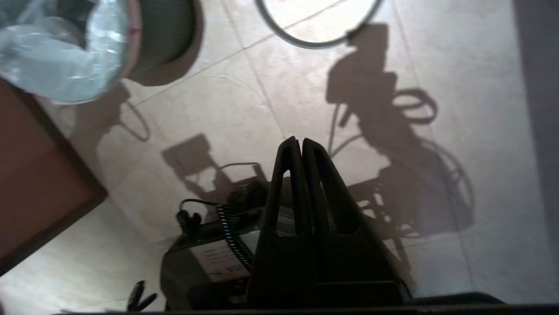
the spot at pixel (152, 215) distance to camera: 87.4 cm.
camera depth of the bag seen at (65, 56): 42.1 cm.
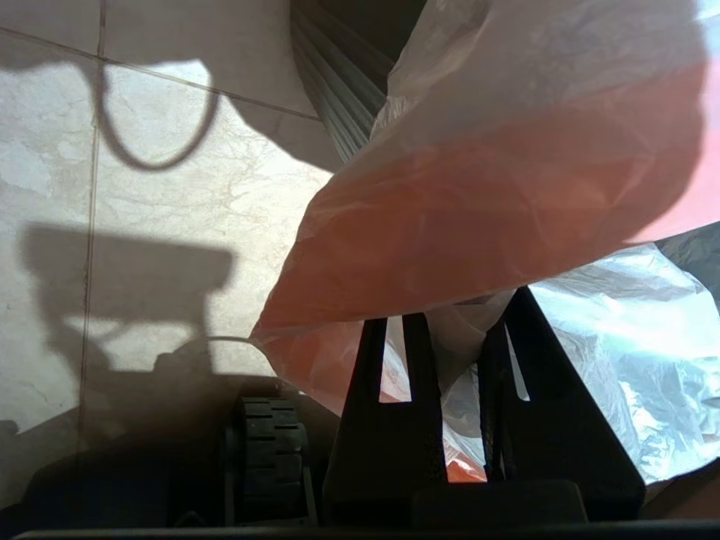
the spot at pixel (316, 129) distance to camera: 38.4 cm.
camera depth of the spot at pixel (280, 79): 35.5 cm.
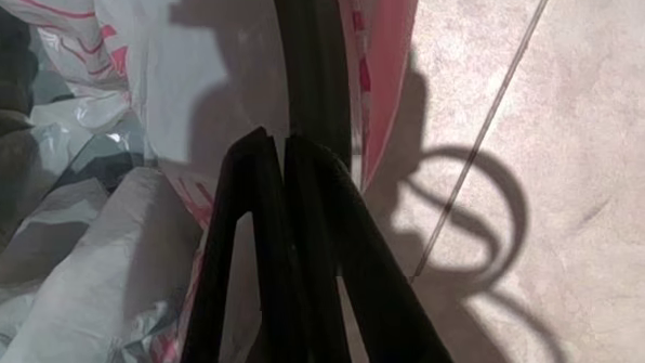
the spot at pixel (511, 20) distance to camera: 37.8 cm.
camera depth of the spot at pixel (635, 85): 38.1 cm.
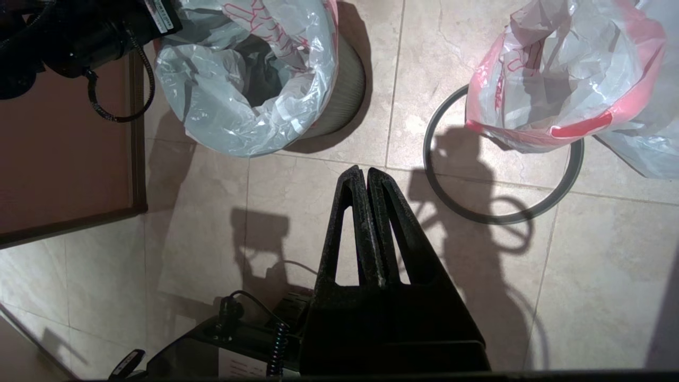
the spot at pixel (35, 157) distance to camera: 63.3 cm.
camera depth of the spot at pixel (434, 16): 59.4 cm.
